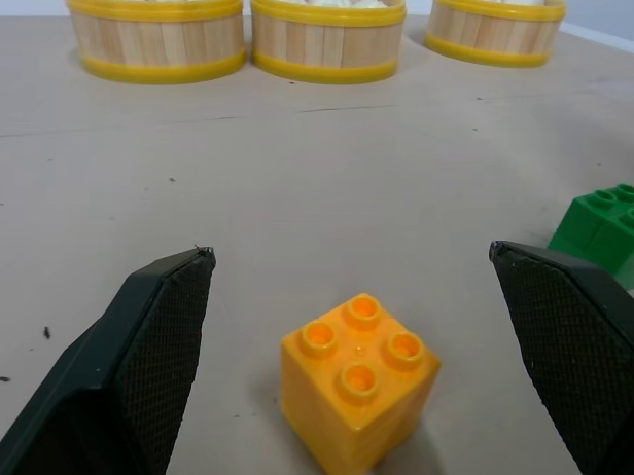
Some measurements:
distance from the surface at (274, 415) to the small orange-yellow studded plastic cube at (357, 395) (cm)	4.2
distance camera to the surface at (170, 161) (cm)	23.6
greater camera distance (the surface at (63, 77), the small orange-yellow studded plastic cube at (357, 395))	surface at (63, 77)
the surface at (381, 243) observed depth (cm)	18.8
distance camera to the surface at (146, 21) (cm)	30.9
